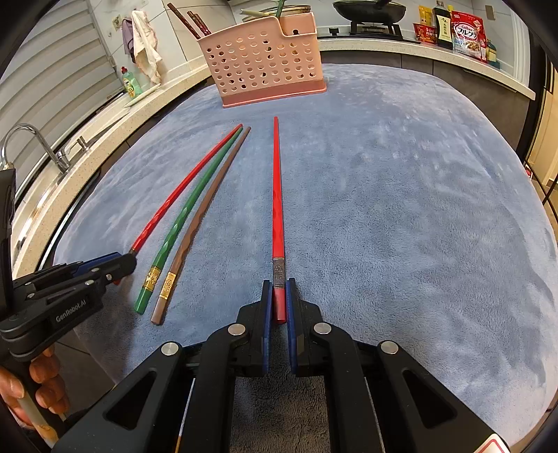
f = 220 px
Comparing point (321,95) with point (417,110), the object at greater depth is point (321,95).
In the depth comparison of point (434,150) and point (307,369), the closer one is point (307,369).
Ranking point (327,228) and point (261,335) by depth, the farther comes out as point (327,228).
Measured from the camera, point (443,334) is 8.3 cm away.
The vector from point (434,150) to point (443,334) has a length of 16.8 cm.
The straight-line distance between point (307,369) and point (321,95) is 34.0 cm.
